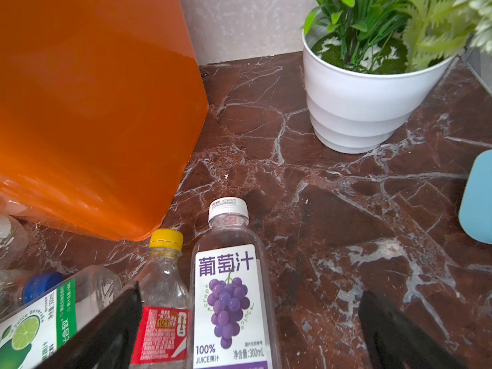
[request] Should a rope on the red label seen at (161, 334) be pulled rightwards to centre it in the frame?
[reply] yes
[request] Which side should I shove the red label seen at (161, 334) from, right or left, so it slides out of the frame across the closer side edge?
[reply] right
